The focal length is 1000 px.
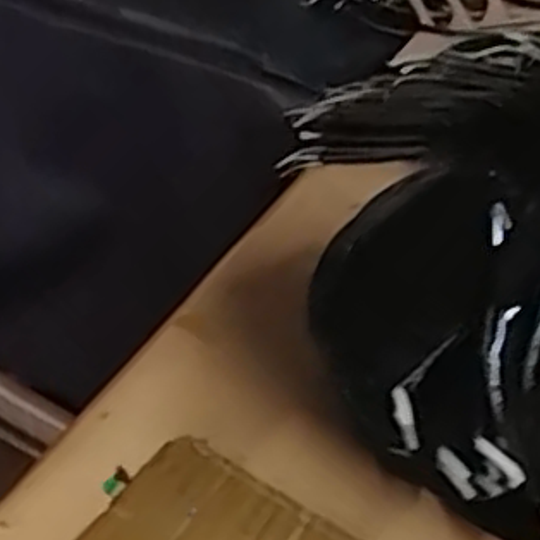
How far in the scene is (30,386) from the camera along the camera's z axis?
1.260 m

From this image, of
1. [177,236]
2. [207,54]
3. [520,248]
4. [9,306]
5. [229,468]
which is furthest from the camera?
[9,306]

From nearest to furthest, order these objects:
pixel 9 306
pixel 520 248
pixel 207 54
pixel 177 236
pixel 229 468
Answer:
pixel 229 468 → pixel 520 248 → pixel 207 54 → pixel 177 236 → pixel 9 306

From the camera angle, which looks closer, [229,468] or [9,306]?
[229,468]

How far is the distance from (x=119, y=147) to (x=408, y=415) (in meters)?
0.557

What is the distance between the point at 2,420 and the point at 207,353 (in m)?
0.926

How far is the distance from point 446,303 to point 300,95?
1.057 ft

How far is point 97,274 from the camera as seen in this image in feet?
3.336

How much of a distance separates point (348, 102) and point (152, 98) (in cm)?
24.2

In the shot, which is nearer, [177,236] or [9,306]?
[177,236]

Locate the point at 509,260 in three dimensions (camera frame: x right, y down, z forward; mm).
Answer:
(113, -5, 495)

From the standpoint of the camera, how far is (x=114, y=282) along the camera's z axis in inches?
39.57

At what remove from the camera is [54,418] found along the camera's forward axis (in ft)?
4.130

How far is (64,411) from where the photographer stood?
1.239 m

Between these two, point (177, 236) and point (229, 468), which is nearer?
point (229, 468)

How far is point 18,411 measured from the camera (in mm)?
1300

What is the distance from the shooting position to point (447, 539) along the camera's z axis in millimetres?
448

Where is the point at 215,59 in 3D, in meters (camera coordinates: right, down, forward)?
(-0.044, -0.173, 0.810)

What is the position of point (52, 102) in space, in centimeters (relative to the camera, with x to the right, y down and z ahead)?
(-20.1, -15.5, 90.3)

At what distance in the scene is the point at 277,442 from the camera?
46.7 centimetres

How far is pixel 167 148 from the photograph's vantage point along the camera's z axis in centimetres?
87.5

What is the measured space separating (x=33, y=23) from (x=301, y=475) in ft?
1.883

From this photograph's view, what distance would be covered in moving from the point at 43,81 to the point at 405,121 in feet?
1.216
